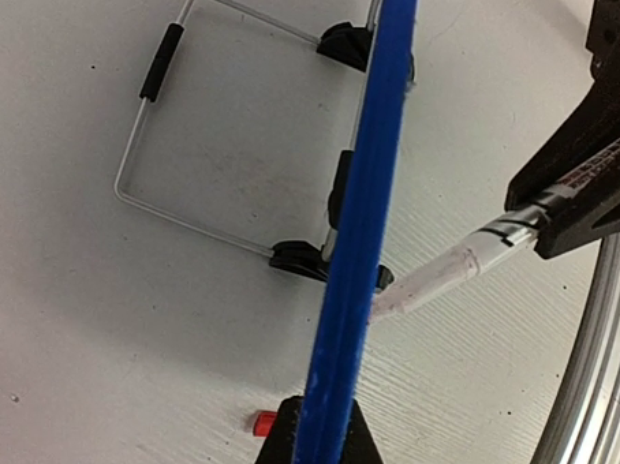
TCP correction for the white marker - 42 mm to the right and 28 mm up.
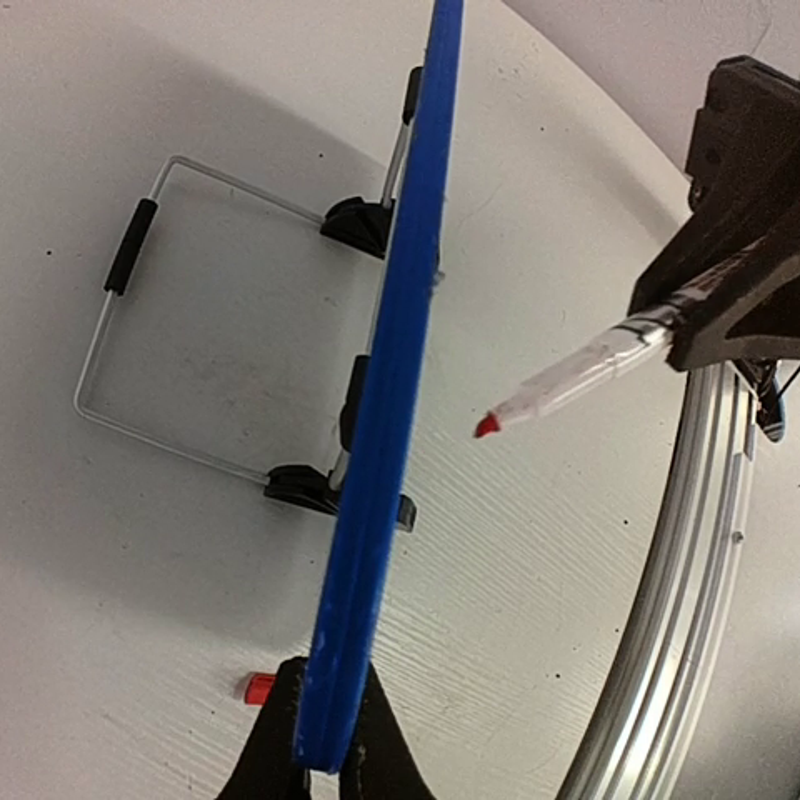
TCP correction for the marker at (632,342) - 66 mm to the right and 48 mm up.
